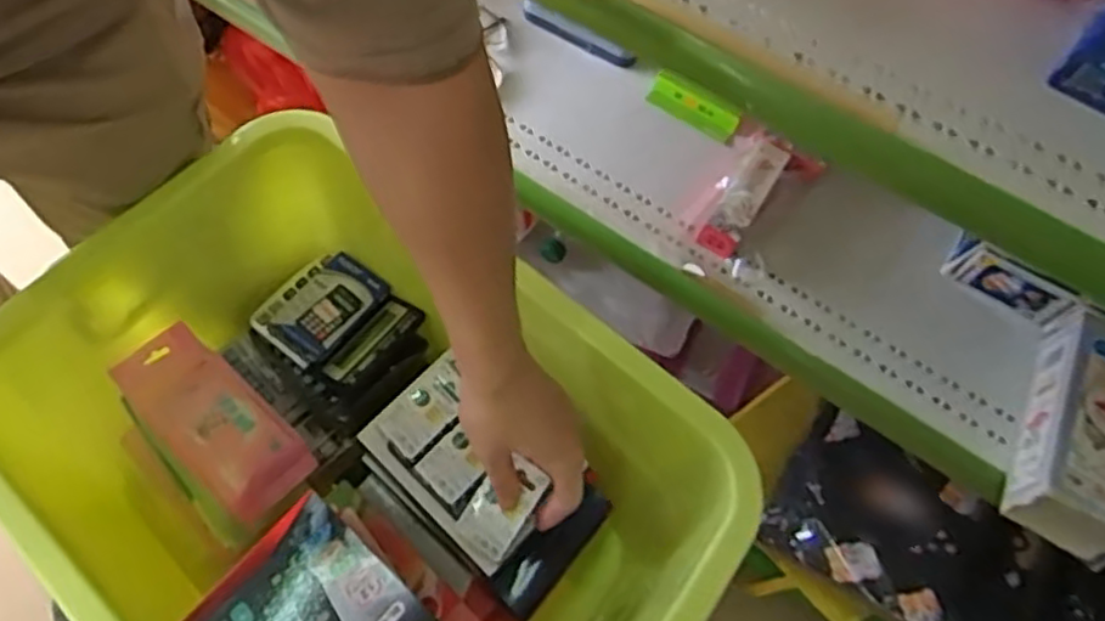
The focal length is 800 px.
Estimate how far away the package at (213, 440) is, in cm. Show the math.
Endpoints: (137, 349), (284, 501)
True span ~ 18.5 cm
Span in the image = sqrt((284 - 137)**2 + (501 - 349)**2) = 211 px
Distance from the camera = focal length * true span / span in the image = 800 * 18.5 / 211 = 70.1 cm
